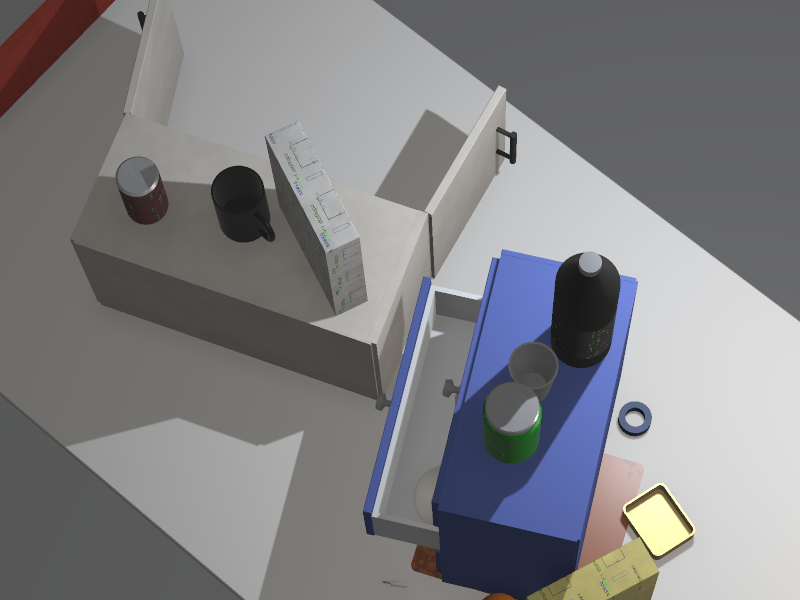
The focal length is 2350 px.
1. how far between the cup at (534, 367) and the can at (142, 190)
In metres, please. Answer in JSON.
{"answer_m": 0.66}
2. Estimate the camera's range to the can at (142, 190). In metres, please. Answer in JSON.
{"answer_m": 3.52}
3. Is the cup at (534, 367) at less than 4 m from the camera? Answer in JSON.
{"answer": true}
